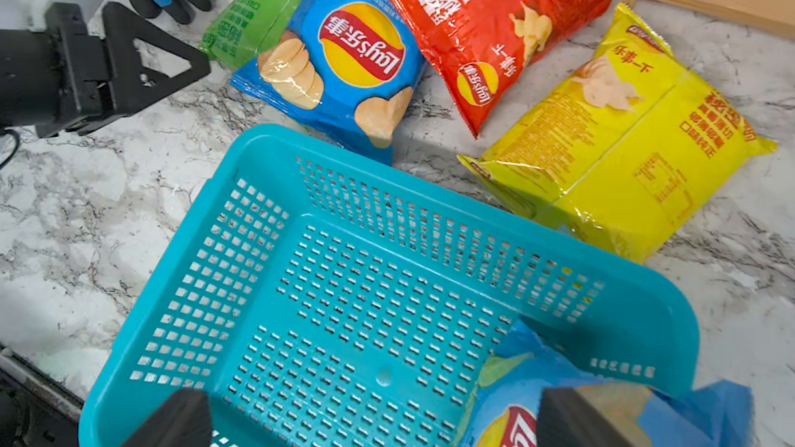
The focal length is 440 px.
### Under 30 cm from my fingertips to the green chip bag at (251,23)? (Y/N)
N

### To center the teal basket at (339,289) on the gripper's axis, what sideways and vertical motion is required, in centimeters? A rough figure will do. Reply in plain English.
It's 2 cm to the left and 19 cm down in the gripper's frame.

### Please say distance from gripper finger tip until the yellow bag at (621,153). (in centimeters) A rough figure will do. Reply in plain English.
It's 32 cm.

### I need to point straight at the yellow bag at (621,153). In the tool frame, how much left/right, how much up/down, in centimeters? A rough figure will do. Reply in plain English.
The alignment correction needed for the yellow bag at (621,153) in the gripper's frame is 20 cm to the right and 5 cm down.

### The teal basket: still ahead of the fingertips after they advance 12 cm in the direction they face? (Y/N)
Y

